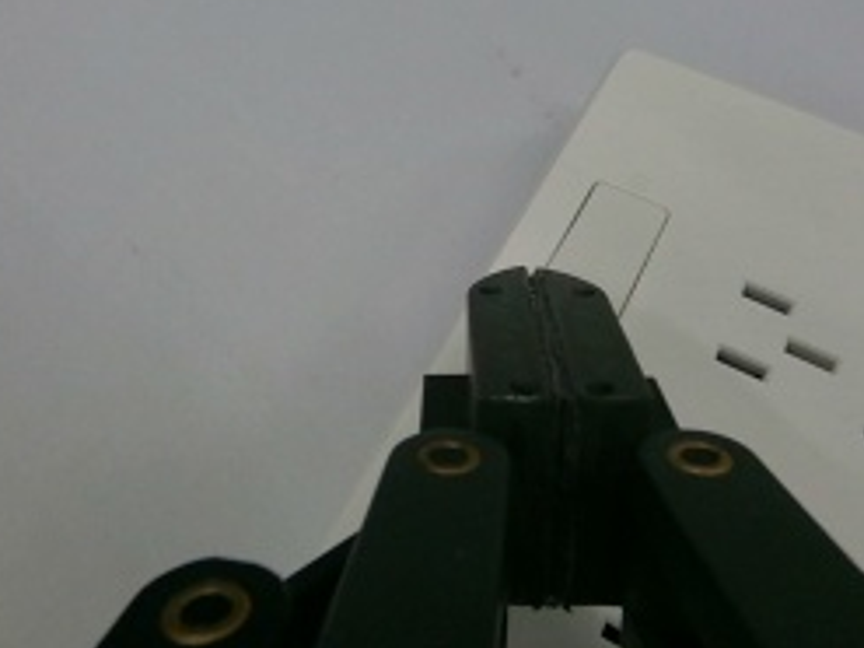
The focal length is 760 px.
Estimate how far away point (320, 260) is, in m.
0.152
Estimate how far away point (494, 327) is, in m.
0.088
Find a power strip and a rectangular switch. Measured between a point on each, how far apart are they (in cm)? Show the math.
Power strip: pixel (844, 271), depth ≈ 12.3 cm
Rectangular switch: pixel (610, 239), depth ≈ 12.6 cm
Gap in the image plane ≈ 3.8 cm
Depth gap = 12.6 - 12.3 = 0.3 cm
Straight-line distance = sqrt(gap in the image plane^2 + depth gap^2) = sqrt(3.8^2 + 0.3^2) = 3.8 cm
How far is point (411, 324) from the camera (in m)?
0.145
